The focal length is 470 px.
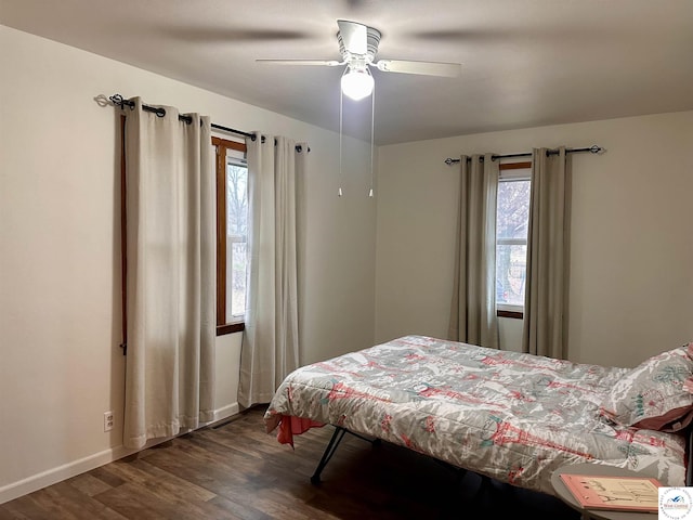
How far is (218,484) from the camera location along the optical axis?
271 centimetres

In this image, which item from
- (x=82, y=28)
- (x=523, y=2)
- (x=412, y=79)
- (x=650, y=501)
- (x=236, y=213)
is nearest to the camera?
(x=650, y=501)

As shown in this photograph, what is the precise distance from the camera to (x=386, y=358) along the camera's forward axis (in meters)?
3.19

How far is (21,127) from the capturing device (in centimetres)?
252

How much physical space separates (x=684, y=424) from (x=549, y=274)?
2.23 meters

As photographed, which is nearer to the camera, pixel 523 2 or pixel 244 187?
pixel 523 2

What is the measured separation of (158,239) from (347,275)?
7.44 ft

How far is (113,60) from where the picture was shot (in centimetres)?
289

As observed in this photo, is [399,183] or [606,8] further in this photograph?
[399,183]

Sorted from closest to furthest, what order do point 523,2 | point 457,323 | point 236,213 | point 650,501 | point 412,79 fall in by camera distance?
point 650,501 < point 523,2 < point 412,79 < point 236,213 < point 457,323

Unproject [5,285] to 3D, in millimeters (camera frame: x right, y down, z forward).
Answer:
(-1797, 134, 2480)

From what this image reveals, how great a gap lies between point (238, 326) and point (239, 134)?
1522 mm

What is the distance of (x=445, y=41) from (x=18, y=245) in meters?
2.53

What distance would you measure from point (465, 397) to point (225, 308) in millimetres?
2052

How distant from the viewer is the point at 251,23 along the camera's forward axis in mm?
2340

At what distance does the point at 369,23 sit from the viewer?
2.29 metres

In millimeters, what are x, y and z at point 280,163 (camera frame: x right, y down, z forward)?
(-541, -800, 3881)

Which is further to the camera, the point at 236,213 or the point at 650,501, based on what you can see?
the point at 236,213

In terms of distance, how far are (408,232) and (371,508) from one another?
125 inches

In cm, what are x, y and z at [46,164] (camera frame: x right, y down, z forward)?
(-167, -53, 262)

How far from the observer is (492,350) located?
11.3ft

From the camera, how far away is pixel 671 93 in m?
3.32

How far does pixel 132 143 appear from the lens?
291cm
